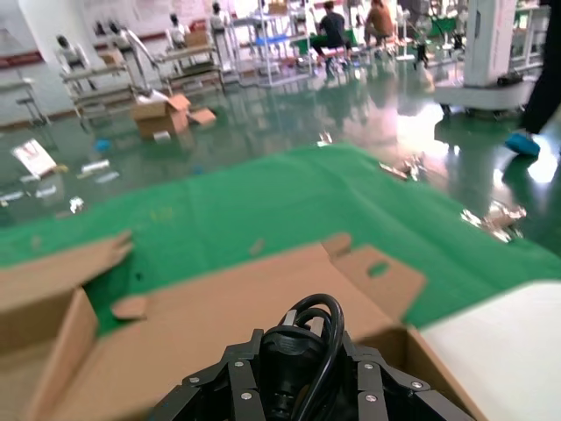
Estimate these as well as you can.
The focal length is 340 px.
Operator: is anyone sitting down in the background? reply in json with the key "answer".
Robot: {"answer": "yes"}
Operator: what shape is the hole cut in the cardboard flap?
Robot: a rounded oval
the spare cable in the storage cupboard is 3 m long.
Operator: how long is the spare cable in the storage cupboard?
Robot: 3 m
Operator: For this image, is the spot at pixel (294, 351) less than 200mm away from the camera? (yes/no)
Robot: yes
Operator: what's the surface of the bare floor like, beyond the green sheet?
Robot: it's smooth and glossy, with bright reflections on it.
